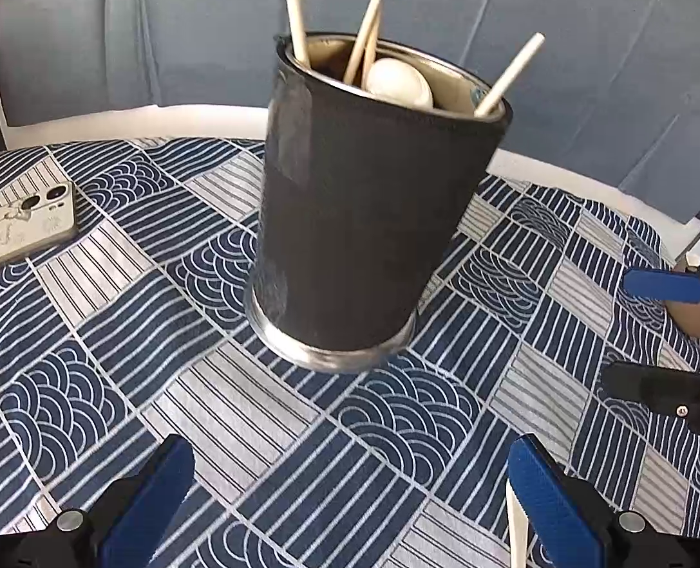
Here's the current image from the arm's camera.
Q: Between point (37,503) and point (185,563), what's the distance, in centimeters?
A: 9.0 cm
Q: how far away is point (92,177) from the camera in this shot
Give it in centimeters.
A: 30.7 cm
Q: What's the length of the vector from point (552,288) to point (317,253), in centimeters?
A: 25.9 cm
Q: Can you measure point (326,0) to point (92,177), in centimeters?
A: 28.6 cm
Q: What's the range from the camera to point (552,288), in centimeters?
A: 33.6 cm
Q: Say whether point (317,253) sits closer to the lens than point (326,0) does.
A: Yes
